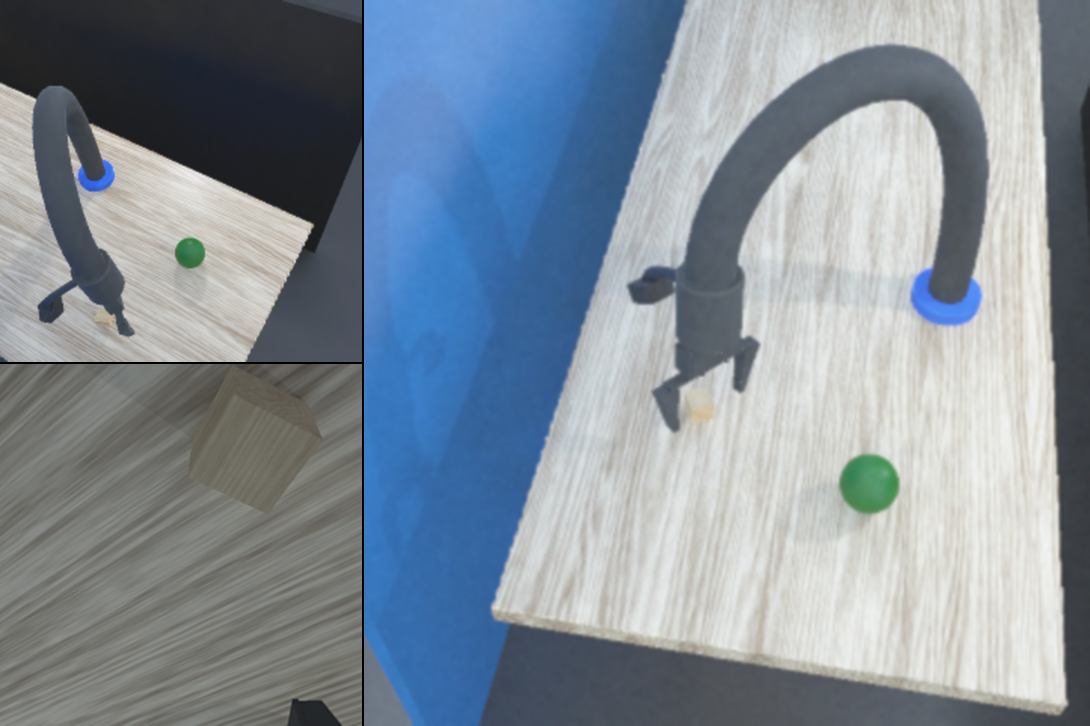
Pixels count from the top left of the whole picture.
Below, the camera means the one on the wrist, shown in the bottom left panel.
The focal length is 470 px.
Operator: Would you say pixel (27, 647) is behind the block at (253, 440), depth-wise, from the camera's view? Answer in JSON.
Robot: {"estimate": true}
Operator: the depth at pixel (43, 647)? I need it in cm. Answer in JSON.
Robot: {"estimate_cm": 23.7}
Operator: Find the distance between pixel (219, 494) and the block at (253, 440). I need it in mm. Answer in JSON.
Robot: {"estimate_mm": 45}
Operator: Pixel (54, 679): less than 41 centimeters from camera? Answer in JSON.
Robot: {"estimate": true}
